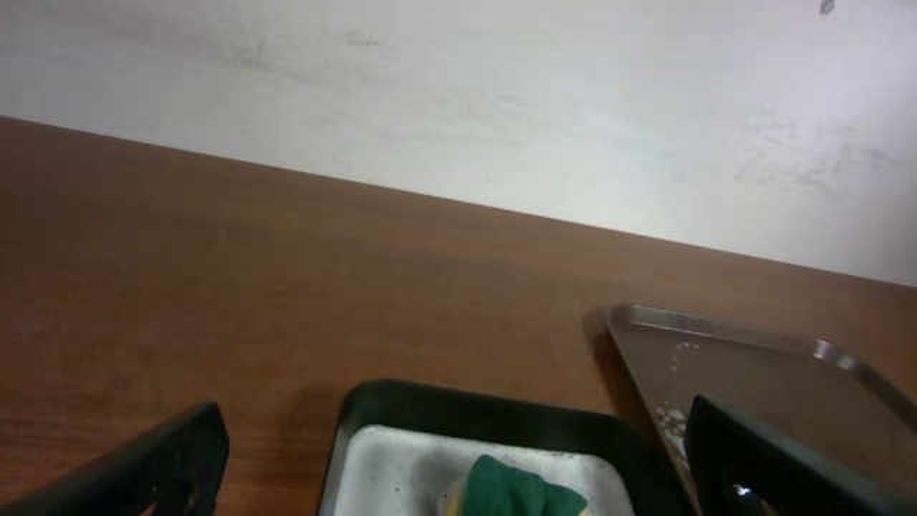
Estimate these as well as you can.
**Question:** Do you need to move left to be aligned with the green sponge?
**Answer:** No

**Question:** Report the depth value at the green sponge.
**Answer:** 23.4 cm

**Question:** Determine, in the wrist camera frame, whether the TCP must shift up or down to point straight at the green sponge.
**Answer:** Down

